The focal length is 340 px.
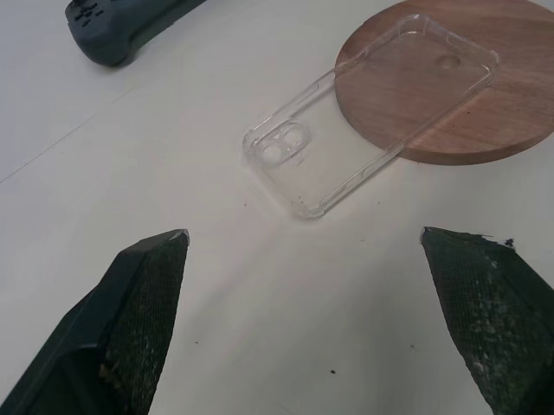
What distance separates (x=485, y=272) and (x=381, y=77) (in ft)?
0.578

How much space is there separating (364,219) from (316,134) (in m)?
0.068

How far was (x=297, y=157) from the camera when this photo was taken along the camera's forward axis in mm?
215

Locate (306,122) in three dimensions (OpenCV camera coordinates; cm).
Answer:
(2.0, -5.7, 22.7)

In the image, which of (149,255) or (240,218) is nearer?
(149,255)

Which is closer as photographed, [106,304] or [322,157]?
[106,304]

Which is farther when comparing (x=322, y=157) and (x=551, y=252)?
(x=322, y=157)

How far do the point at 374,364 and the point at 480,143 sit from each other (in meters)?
0.127

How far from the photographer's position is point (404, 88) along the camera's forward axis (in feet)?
0.683

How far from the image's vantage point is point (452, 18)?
0.743 ft

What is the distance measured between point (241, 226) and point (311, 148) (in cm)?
6.6

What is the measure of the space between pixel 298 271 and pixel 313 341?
0.120 feet

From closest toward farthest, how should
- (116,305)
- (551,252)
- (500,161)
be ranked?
(116,305)
(551,252)
(500,161)

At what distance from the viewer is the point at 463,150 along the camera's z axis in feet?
0.590

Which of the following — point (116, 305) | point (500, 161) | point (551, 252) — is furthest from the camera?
point (500, 161)

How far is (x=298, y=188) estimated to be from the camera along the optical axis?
0.671 ft

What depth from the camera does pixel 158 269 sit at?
0.261ft

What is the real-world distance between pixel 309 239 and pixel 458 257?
109 millimetres

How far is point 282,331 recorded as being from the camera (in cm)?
16.4

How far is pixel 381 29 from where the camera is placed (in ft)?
0.778

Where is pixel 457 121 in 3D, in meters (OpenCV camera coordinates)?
(0.101, -0.049, 0.189)

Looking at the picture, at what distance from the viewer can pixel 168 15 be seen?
0.328 metres

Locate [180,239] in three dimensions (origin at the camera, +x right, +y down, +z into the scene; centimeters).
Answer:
(-2.8, 0.9, 9.8)
